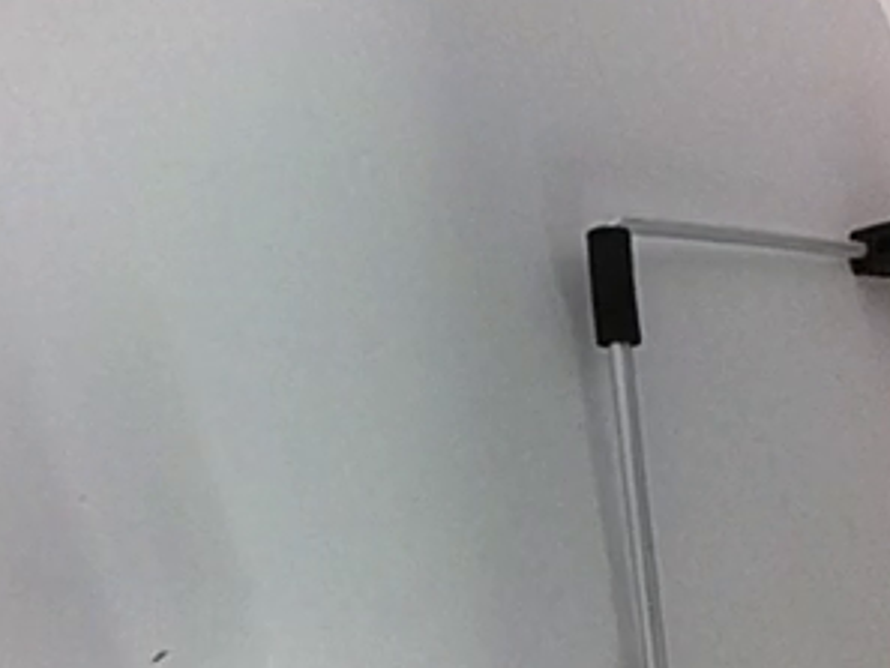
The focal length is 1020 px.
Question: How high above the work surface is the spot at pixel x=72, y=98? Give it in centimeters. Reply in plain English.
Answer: Its height is 0.0 centimetres.

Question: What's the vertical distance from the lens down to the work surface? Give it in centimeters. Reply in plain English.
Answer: It's 19.1 centimetres up.

